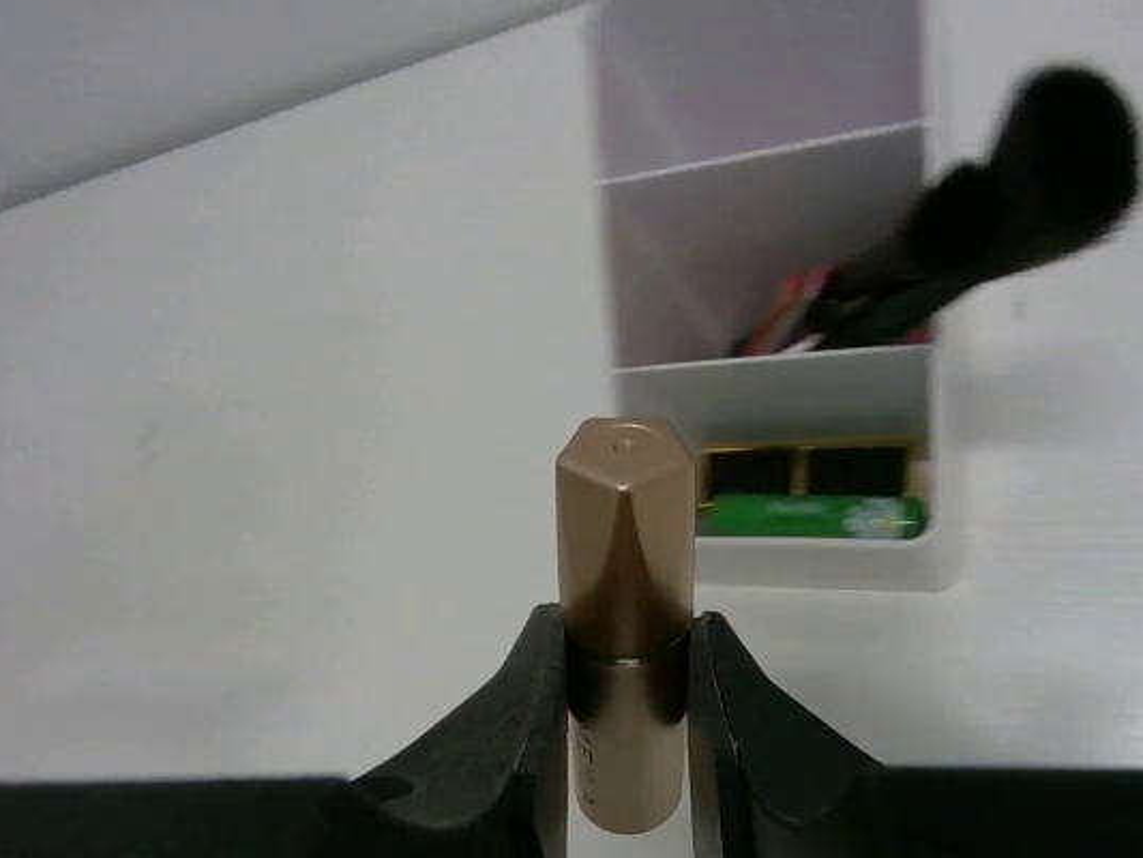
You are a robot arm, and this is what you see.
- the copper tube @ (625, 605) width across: 0.020m
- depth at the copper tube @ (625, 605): 0.126m
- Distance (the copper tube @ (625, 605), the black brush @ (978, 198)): 0.112m
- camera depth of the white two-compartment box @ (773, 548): 0.243m
